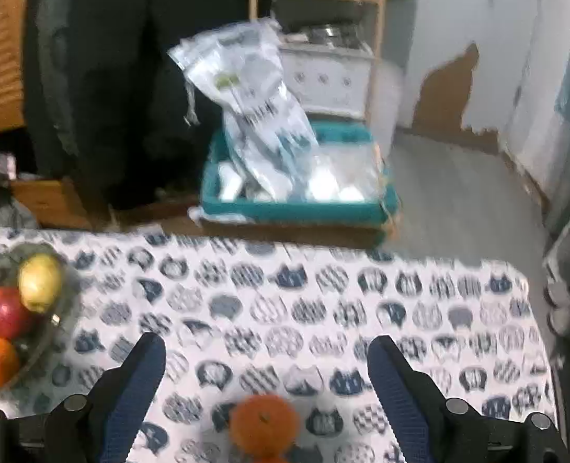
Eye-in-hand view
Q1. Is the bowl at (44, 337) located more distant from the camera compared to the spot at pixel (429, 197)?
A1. no

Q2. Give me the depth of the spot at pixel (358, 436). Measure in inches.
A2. 11.0

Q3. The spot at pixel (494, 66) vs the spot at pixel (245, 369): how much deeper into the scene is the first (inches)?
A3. 35.8

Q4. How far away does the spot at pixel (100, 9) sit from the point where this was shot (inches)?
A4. 16.3

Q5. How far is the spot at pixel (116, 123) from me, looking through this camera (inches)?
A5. 22.4

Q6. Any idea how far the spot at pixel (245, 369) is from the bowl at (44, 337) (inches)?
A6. 10.5

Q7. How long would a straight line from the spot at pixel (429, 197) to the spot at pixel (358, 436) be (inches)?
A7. 43.7

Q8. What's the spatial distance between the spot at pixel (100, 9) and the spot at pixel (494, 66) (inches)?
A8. 66.5

